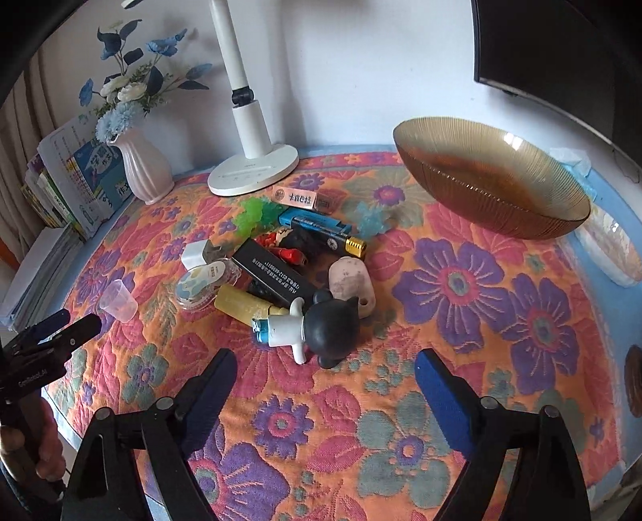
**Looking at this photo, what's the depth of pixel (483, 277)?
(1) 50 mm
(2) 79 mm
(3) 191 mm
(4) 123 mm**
3

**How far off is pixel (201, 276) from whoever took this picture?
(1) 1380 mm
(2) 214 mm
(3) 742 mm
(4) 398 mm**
2

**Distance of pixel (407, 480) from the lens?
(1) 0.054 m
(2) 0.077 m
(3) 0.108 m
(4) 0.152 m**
3

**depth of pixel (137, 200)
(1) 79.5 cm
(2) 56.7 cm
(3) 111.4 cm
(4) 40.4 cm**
4

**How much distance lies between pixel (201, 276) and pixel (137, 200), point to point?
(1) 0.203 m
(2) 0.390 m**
2

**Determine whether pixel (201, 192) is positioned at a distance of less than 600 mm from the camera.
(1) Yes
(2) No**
1

